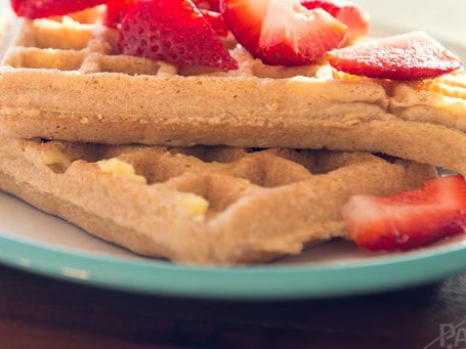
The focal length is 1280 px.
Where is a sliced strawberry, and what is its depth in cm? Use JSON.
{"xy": [411, 215], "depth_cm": 29.6}
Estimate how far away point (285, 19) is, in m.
0.335
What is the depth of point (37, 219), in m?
0.327
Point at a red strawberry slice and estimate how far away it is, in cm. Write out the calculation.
Pixel: (396, 57)
Edge pixels: (328, 58), (461, 60)
Size in the image = √((461 − 328)² + (60 − 58)²) = 133 px
True size ≈ 3.4 cm
Depth = focal length × true size / size in the image = 1280 × 3.4 / 133 = 32.7 cm
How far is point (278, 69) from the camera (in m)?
0.336
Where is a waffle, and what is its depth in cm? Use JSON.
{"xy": [156, 182], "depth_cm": 32.2}
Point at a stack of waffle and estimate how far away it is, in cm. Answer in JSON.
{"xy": [189, 138], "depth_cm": 33.0}
